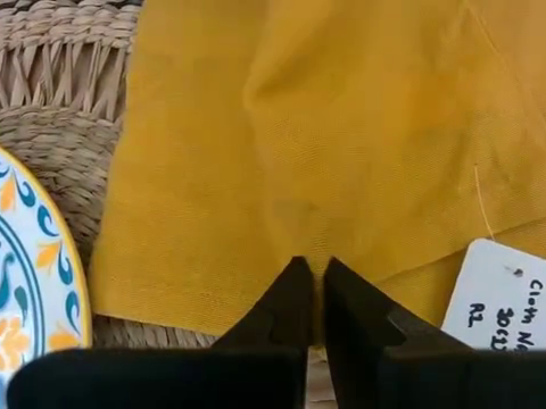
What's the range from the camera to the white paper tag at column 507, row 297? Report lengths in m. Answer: 0.12
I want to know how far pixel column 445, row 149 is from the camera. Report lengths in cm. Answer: 14
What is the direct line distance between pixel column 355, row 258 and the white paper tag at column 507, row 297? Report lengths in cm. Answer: 5
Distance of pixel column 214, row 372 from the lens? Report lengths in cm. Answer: 3
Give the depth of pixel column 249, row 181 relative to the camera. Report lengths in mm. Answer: 147
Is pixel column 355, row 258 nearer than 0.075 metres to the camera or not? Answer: no
